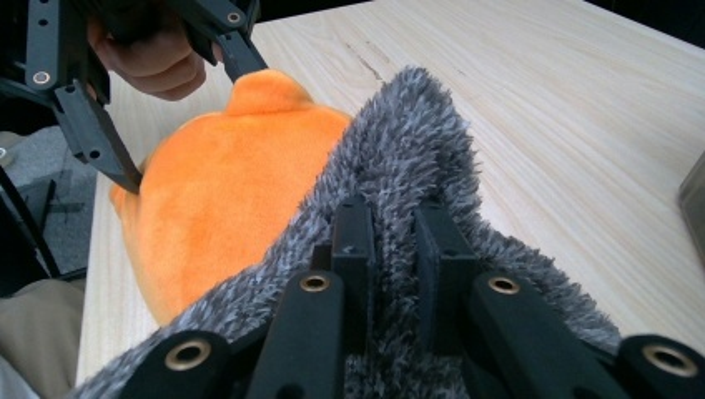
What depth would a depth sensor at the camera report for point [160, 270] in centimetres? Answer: 12.1
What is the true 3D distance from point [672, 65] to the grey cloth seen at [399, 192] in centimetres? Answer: 44.6
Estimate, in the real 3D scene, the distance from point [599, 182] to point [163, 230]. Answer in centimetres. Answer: 28.0
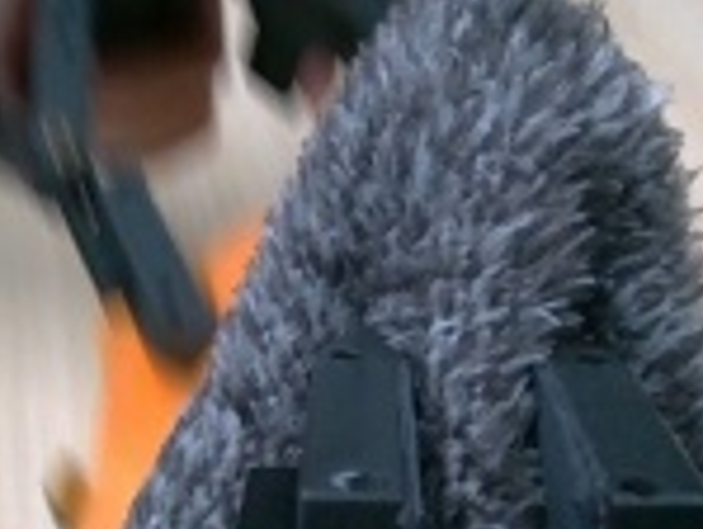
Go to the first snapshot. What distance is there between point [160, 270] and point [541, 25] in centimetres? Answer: 49.8
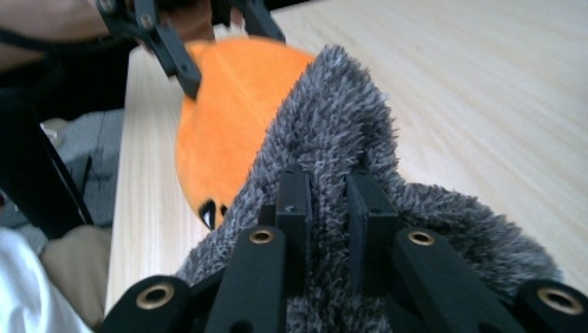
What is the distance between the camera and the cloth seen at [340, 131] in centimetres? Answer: 8.9
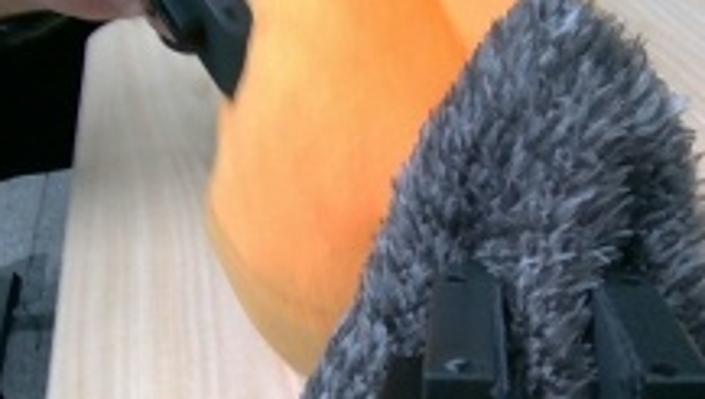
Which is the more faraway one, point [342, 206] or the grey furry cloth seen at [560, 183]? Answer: point [342, 206]
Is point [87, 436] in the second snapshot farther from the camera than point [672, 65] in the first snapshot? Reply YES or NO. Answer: NO
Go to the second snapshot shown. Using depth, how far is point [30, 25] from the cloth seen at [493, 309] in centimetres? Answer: 14.2
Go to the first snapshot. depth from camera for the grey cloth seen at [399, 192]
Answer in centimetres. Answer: 8.3
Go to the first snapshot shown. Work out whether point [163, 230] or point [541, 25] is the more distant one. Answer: point [541, 25]
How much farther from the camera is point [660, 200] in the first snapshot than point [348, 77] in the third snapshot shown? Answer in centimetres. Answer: 15.5
